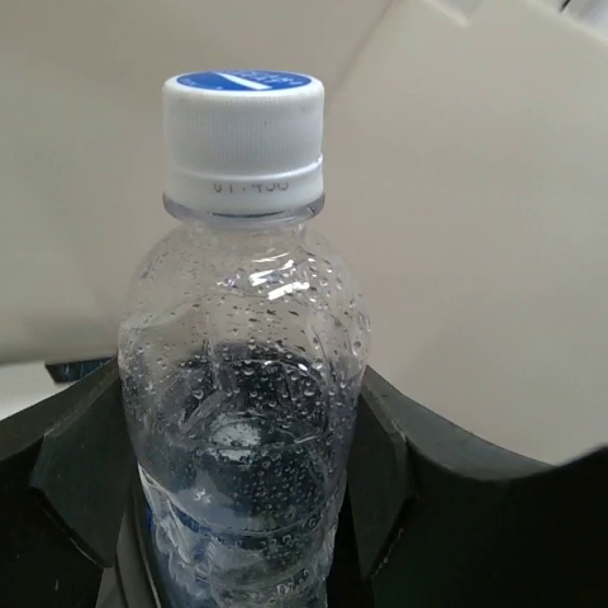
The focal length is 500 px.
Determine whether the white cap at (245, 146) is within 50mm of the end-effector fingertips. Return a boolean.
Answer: False
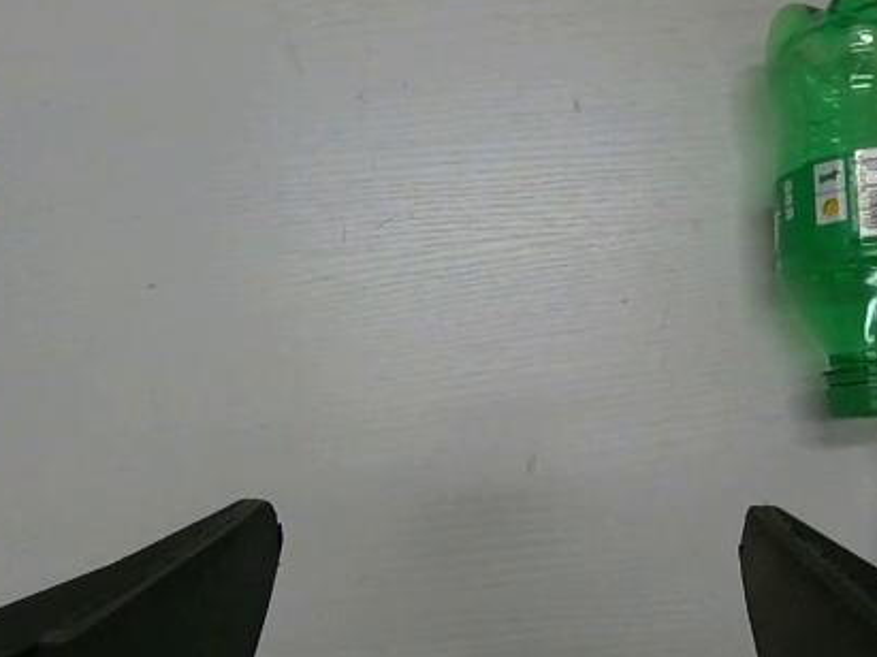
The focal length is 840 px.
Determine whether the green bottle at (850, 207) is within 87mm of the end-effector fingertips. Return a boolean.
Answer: False
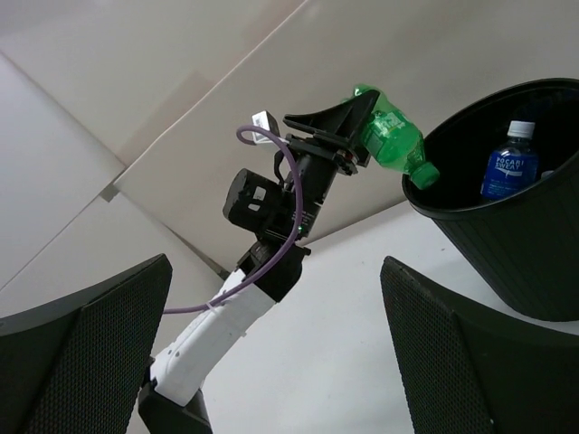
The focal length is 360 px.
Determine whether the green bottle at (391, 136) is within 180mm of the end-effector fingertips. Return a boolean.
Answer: False
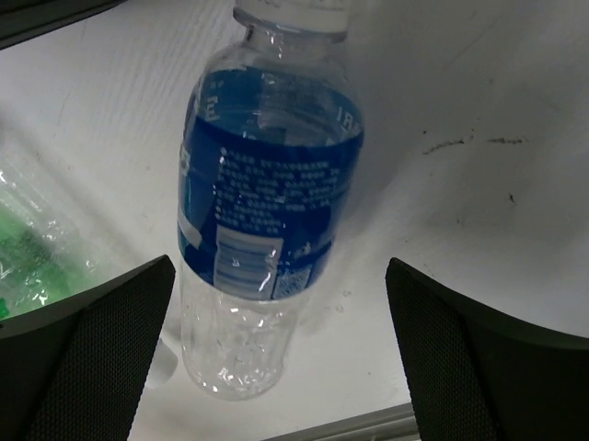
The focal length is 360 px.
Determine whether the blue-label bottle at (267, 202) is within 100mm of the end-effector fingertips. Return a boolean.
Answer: True
